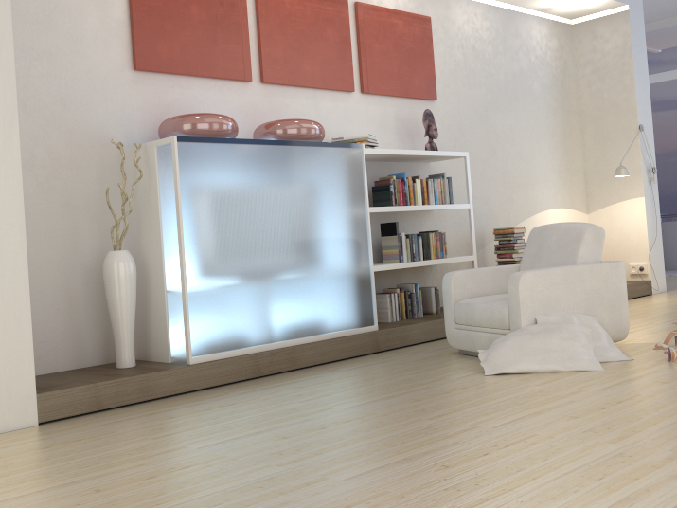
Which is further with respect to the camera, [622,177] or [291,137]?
[622,177]

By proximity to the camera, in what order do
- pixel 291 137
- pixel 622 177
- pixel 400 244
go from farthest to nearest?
pixel 622 177
pixel 400 244
pixel 291 137

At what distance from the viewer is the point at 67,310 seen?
530 centimetres

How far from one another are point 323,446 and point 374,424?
42 centimetres

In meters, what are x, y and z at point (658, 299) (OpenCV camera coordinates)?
(3.30, 0.47, 8.69)

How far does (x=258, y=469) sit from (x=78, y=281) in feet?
8.53

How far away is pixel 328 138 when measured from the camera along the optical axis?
22.8ft

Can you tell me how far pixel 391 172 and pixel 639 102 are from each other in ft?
11.7

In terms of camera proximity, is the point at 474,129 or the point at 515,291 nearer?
the point at 515,291

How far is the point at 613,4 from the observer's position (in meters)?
9.20

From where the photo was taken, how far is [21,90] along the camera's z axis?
514 centimetres

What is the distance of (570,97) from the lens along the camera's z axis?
9.67 m

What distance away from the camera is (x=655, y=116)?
606 inches

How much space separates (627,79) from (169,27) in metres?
5.64

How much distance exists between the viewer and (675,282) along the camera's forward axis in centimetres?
1077

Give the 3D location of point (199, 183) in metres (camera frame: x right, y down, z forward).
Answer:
(-0.87, -0.44, 5.21)

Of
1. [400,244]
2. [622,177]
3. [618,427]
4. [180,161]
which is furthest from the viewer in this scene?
[622,177]

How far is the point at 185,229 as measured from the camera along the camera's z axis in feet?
16.8

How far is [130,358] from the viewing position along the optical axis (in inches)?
204

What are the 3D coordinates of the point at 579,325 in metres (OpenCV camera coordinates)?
(1.46, 0.43, 5.10)

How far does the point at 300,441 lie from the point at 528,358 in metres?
1.80

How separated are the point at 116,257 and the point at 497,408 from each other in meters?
2.50
